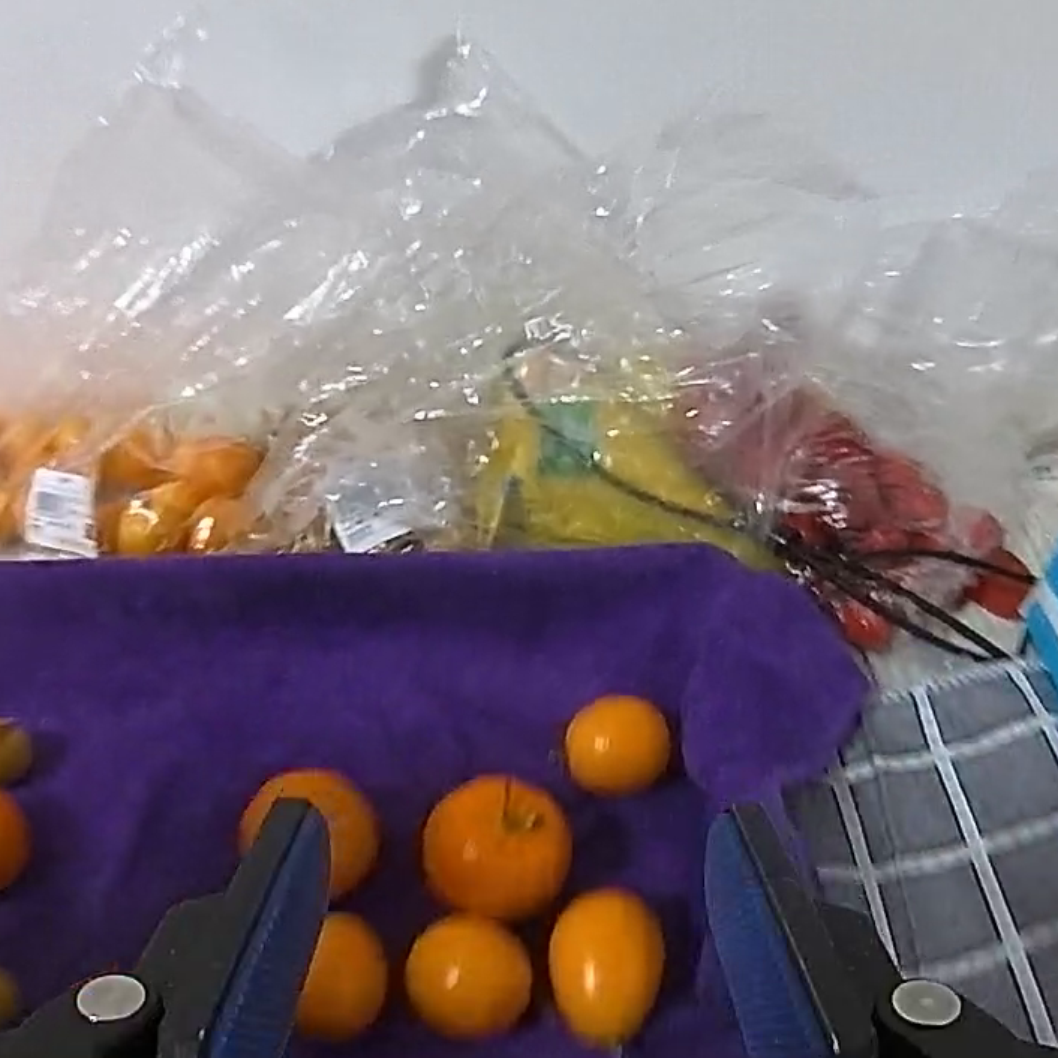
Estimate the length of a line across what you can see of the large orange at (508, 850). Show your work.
Physical size ≈ 4.2 cm
Edge pixels: (426, 826), (567, 867)
Size in pixels = √((567 − 426)² + (867 − 826)²) = 147 px
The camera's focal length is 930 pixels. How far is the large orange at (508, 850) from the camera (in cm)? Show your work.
Distance = focal length × physical size ÷ size in pixels = 930 × 4.2 ÷ 147 = 26.6 cm
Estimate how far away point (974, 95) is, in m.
0.364
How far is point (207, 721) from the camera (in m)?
0.331
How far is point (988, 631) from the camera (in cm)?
34.4
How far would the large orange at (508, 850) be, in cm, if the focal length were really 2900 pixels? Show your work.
Distance = focal length × physical size ÷ size in pixels = 2900 × 4.2 ÷ 147 = 82.9 cm
